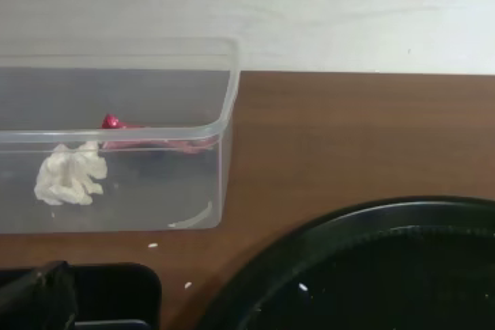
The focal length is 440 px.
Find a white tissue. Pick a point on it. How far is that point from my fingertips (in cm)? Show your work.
Where the fingertips would meet: at (289, 282), depth: about 9.5 cm
White tissue: at (70, 170), depth: about 29.8 cm
Ahead = object depth - fingertip depth = 29.8 - 9.5 = 20.3 cm
Right of the fingertips: about -15.1 cm
Down from the fingertips: about -0.4 cm
Distance = sqrt(ahead^2 + right^2 + down^2) = sqrt(20.3^2 + (-15.1)^2 + (-0.4)^2) = 25.3 cm
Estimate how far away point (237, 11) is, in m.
0.588
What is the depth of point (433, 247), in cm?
32.8
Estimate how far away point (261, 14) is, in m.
0.589
